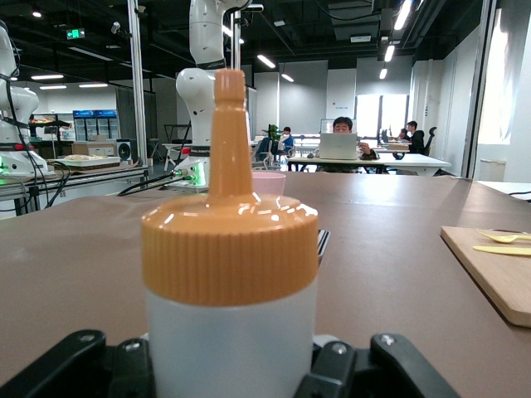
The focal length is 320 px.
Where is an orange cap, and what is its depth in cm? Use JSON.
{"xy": [233, 246], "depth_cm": 7.5}
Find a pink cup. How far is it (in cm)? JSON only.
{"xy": [266, 182], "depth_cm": 48.5}
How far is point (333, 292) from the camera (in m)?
0.39
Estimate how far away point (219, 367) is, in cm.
7.9
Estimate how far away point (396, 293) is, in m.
0.38
